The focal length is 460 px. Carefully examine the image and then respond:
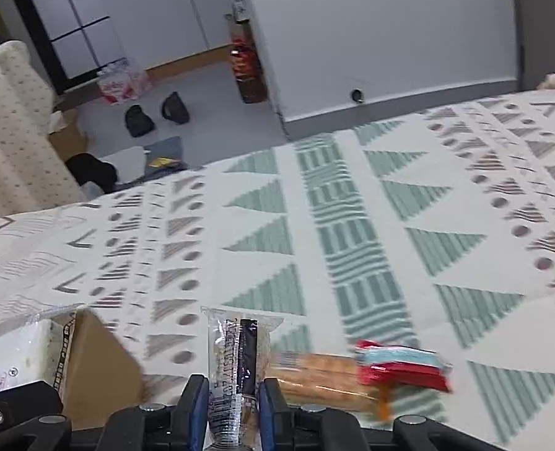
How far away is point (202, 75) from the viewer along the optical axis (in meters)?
2.462

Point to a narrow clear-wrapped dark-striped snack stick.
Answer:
(238, 368)

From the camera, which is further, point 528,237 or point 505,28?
point 505,28

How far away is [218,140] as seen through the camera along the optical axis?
5.848 ft

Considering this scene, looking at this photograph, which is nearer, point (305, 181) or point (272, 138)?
point (305, 181)

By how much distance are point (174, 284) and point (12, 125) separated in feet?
2.042

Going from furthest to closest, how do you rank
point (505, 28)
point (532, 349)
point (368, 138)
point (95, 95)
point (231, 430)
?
point (95, 95) > point (505, 28) > point (368, 138) > point (532, 349) > point (231, 430)

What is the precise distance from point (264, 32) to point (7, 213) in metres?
0.994

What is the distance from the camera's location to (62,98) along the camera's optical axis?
301.1 cm

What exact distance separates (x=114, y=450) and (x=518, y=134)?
22.97 inches

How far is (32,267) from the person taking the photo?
0.568m

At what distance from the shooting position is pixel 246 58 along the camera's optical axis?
1.864 m

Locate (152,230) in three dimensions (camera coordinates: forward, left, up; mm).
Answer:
(566, 156, -5)

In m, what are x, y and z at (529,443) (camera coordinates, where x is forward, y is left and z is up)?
(0.246, -0.169, -0.136)

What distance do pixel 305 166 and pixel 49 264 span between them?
36.3 centimetres

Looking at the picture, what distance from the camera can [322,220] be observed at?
0.490 metres

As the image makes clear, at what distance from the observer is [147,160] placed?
70.31 inches

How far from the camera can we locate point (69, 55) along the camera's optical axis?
297.1 centimetres
